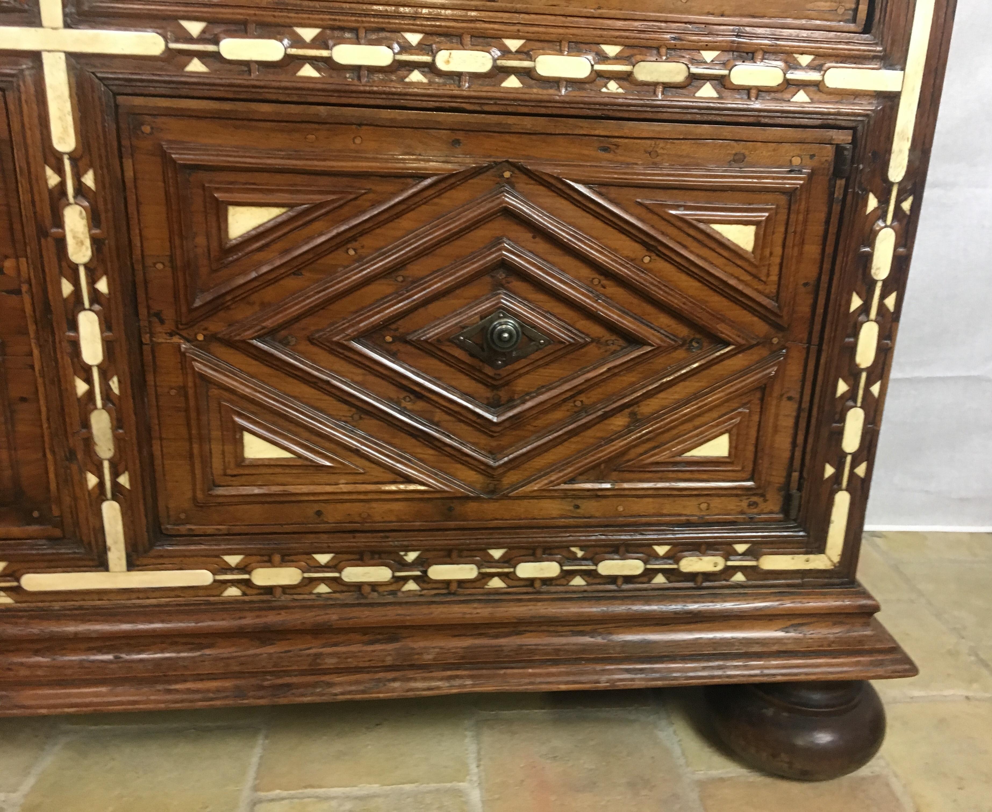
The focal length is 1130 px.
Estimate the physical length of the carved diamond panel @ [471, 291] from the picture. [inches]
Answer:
~13.7 inches
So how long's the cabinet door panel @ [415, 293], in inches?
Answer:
~17.6 inches
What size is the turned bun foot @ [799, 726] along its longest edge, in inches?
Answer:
~4.9 inches
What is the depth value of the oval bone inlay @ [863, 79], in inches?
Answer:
~29.1 inches
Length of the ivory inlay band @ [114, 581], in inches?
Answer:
~5.1 inches
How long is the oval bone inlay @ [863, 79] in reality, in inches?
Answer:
~2.0 inches
